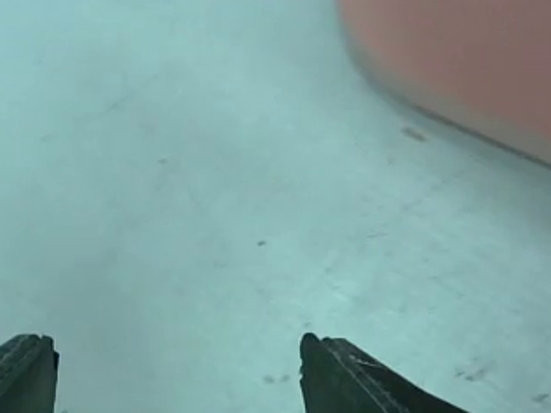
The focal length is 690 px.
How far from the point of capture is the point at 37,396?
5.11 inches

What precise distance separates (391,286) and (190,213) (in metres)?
0.101

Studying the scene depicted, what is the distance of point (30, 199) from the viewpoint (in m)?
0.355

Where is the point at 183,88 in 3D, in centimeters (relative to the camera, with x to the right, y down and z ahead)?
(-4.9, -6.3, 36.7)

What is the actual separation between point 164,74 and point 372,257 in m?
0.153

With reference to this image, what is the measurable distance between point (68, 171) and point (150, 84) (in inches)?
2.56

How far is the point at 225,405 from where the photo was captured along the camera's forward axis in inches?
11.54

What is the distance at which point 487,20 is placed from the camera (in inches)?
12.46

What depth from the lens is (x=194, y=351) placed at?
0.306m

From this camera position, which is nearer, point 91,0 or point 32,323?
point 32,323

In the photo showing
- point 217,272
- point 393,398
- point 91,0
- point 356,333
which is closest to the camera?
point 393,398

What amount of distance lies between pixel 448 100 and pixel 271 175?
87 mm

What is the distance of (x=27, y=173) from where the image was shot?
1.189 ft

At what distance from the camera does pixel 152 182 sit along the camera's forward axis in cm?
34.6

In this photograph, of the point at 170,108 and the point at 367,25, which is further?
the point at 170,108

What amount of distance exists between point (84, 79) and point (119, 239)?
0.104 meters

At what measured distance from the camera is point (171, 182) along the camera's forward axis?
0.344 m

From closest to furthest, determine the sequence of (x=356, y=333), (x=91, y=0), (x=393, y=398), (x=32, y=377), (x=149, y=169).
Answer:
(x=393, y=398)
(x=32, y=377)
(x=356, y=333)
(x=149, y=169)
(x=91, y=0)

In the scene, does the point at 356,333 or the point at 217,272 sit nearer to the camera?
the point at 356,333

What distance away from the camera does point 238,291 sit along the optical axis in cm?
31.4

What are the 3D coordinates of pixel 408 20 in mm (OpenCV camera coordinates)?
(59, -84, 324)

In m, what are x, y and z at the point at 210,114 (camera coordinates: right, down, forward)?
(-0.034, -0.048, 0.357)

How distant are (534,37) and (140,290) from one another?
206 mm
